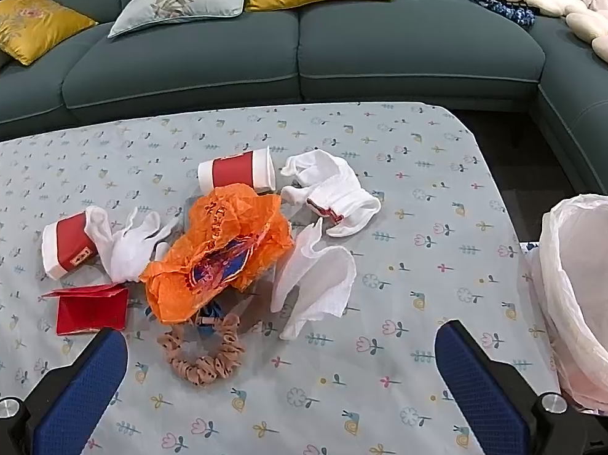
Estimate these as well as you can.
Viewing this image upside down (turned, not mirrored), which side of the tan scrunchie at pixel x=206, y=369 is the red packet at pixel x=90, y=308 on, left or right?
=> right
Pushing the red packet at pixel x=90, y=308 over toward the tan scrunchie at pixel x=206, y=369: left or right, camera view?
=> right
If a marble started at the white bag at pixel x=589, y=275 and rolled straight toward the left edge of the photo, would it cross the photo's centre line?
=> yes
